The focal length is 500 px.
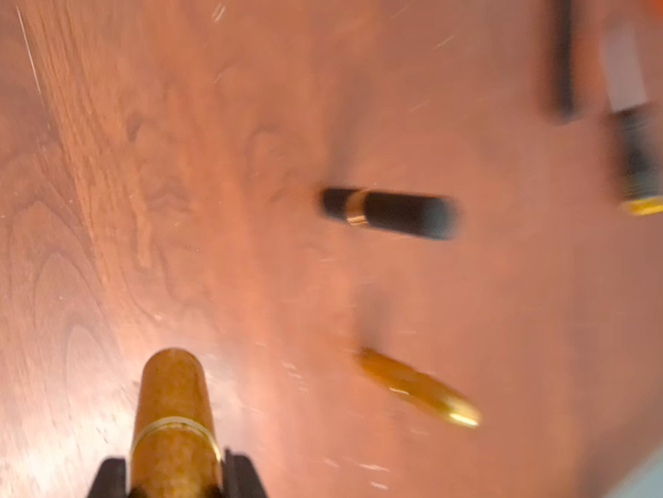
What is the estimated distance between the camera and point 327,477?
1.230 feet

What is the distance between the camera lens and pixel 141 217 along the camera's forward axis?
0.838ft

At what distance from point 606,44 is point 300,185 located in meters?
0.334

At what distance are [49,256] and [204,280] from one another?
8.9 cm

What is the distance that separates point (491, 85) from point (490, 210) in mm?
88

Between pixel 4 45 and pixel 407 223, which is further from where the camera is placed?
pixel 407 223

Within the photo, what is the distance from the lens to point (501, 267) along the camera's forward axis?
46.1 cm

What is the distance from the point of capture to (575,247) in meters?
0.522

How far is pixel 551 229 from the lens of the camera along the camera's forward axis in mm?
496

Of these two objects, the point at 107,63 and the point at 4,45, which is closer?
the point at 4,45

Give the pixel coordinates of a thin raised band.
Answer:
(176, 429)

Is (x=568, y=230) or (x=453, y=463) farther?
(x=568, y=230)

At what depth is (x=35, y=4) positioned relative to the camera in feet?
0.661

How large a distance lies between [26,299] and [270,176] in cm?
15.2

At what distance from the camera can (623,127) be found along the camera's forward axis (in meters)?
0.536

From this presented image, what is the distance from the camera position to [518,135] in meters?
0.448

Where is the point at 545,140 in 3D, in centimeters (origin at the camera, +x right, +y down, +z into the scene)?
(16.2, -8.5, 47.0)

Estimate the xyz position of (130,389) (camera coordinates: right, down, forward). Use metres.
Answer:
(-0.111, 0.073, 0.268)
